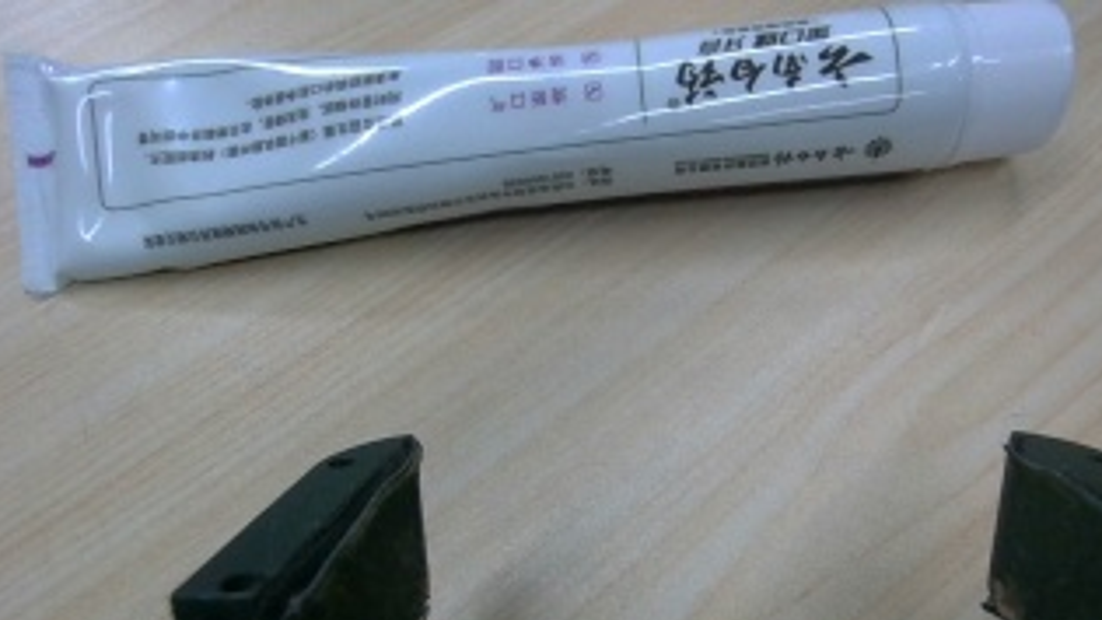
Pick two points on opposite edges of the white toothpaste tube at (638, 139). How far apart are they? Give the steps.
True size ≈ 20.0 cm
Edges: (20, 175), (1061, 115)
Size in pixels = √((1061 − 20)² + (175 − 115)²) = 1043 px
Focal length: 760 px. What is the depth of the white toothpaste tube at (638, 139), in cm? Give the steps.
Depth = focal length × true size ÷ size in pixels = 760 × 20.0 ÷ 1043 = 14.6 cm
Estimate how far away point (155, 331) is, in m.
0.143
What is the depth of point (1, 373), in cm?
13.9
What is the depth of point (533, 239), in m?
0.150
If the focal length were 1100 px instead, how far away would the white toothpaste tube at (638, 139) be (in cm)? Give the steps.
Depth = focal length × true size ÷ size in pixels = 1100 × 20.0 ÷ 1043 = 21.1 cm
